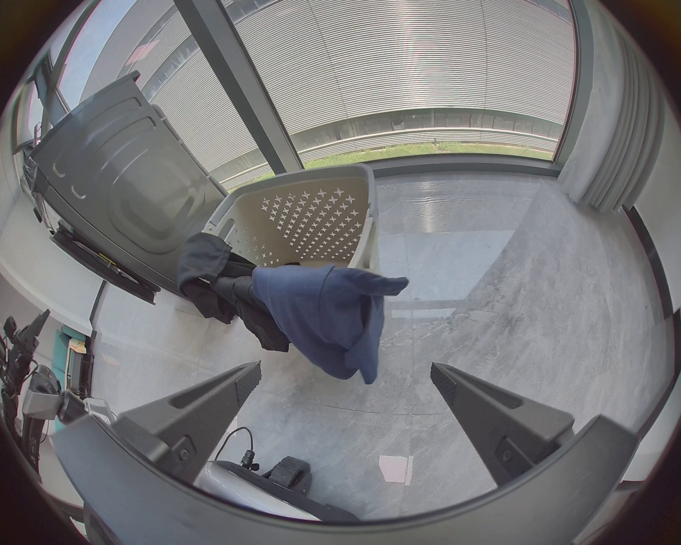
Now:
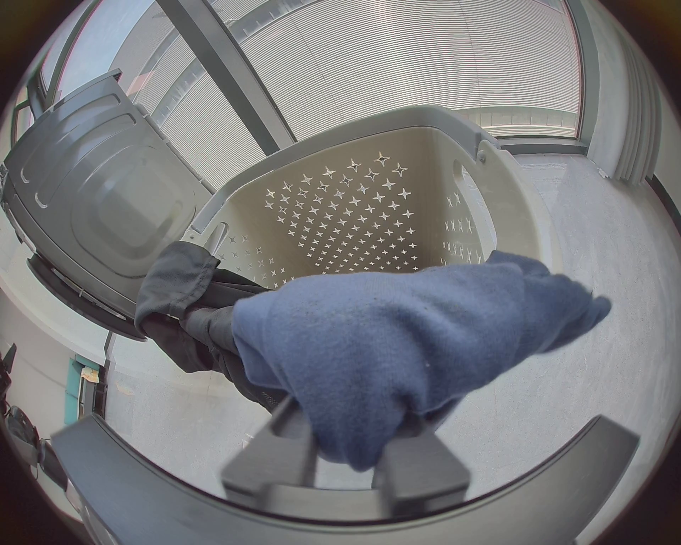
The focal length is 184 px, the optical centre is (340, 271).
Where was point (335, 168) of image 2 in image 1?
[310, 193]
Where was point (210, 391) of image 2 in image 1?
[204, 348]
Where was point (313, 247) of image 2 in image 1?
[294, 239]
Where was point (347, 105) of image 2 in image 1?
[336, 114]
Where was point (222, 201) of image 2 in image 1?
[231, 203]
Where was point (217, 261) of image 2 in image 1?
[230, 247]
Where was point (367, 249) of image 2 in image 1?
[332, 244]
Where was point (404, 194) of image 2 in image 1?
[354, 213]
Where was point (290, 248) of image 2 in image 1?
[277, 238]
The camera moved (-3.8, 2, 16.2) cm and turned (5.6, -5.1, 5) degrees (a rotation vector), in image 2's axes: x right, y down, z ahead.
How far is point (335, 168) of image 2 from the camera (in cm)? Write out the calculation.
Match in image 1: (310, 193)
Lens distortion: too large to triangulate
Estimated depth ≈ 25.3 cm
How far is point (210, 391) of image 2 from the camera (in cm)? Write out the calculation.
Match in image 1: (204, 348)
Lens distortion: too large to triangulate
Estimated depth ≈ 47.8 cm
